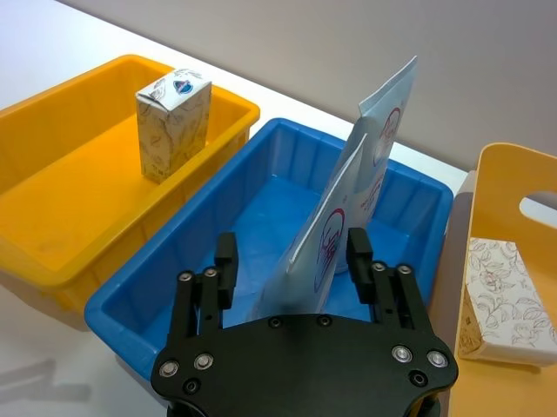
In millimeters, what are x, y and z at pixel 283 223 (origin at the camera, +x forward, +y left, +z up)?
(331, -3, -17)

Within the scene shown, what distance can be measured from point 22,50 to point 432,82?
1.742 ft

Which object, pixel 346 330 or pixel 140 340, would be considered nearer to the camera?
pixel 346 330

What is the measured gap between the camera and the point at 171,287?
25.3 centimetres

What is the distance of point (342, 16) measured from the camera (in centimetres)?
36.8

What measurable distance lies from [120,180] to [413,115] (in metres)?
0.338

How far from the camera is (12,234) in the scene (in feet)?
0.925

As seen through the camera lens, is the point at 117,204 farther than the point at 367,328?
Yes

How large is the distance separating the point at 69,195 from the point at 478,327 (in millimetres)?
363

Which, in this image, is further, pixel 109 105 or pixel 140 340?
pixel 109 105

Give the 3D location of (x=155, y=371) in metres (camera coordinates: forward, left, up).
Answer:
(0.106, 0.039, -0.052)

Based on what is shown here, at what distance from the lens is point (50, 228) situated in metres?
0.292

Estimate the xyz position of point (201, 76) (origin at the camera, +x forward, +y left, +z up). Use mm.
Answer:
(288, 67, 110)

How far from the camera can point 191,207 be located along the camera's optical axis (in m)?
0.236

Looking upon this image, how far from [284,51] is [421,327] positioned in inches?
15.72

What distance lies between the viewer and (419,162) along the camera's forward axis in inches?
17.34

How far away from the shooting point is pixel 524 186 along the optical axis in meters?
0.282

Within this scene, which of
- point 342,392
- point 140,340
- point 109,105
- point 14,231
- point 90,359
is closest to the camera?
point 342,392

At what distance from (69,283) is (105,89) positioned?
245mm

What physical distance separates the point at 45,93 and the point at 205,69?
236mm

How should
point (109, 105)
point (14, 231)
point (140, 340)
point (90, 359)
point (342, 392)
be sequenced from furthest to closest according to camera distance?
point (109, 105) → point (14, 231) → point (90, 359) → point (140, 340) → point (342, 392)

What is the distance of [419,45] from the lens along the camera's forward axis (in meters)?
0.348

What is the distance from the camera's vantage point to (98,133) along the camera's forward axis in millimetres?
371
